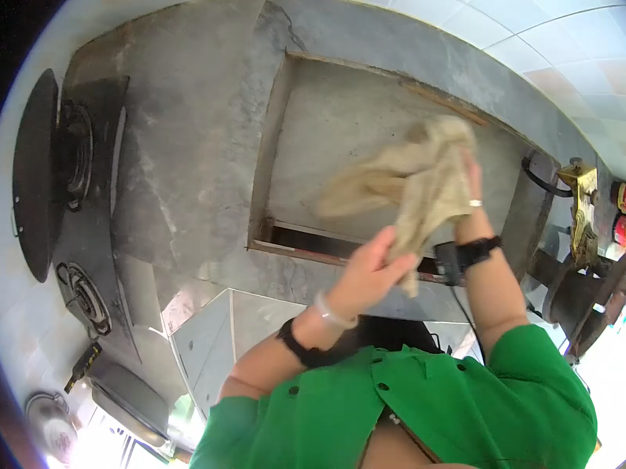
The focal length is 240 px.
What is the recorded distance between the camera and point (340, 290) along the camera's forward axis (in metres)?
0.263

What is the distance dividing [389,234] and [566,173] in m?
0.443

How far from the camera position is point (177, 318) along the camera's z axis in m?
0.522

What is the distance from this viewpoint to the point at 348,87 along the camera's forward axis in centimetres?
47.3

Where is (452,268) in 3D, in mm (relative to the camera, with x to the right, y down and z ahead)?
(207, 51, 315)

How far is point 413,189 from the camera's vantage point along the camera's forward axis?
1.041 ft

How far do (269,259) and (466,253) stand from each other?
1.130 ft

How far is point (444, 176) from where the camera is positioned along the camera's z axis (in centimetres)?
28.4

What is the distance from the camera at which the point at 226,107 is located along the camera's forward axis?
36.3cm

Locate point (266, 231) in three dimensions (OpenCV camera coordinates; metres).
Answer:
(-0.110, -0.006, 0.564)

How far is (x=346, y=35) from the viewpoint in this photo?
30.5 centimetres

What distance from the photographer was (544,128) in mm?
309

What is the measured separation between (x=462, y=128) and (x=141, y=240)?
703 mm

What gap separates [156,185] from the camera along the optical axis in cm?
41.5

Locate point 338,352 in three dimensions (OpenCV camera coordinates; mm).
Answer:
(32, 168, 312)
